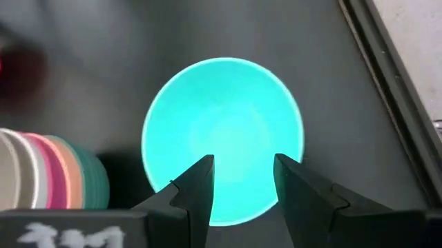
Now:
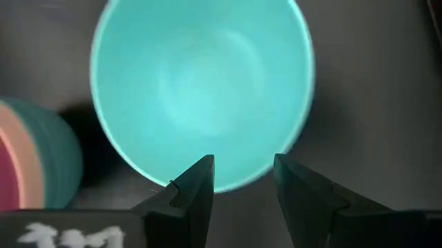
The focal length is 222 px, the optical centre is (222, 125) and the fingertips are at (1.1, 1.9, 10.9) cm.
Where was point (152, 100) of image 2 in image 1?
[183, 149]
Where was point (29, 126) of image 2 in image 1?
[79, 158]
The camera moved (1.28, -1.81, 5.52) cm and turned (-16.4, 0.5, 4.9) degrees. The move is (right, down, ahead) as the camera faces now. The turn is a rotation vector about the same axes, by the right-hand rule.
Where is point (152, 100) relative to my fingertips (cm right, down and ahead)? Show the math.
In image 1: (183, 149)
Lens distortion: small
Corrected for the turn = (183, 149) rotated by (16.4, -0.5, -4.9) degrees = (180, 88)
Parallax in x = 180 - 152 = 28 px
Pixels from centre = 180 - 222 = -42 px
Depth = (focal length · move right - pixels from centre · move ahead) / parallax = (222 · 1.28 - (-42) · 5.52) / 28 = (284.16 - (-231.84)) / 28 = 516 / 28 = 18.4 cm
Right of the camera = (x - centre x) · depth / focal length = (152 - 222) · 18.4 / 222 = -5.8 cm
Down from the camera = (y - centre y) · depth / focal length = (100 - 125) · 18.4 / 222 = -2.1 cm
From the fingertips = (right, down, depth) - fingertips = (-5.8, -2.1, 18.4) - (1.1, 1.9, 10.9) = (-6.9, -4.0, 7.5) cm
Would closing now pinch that exact spot? no
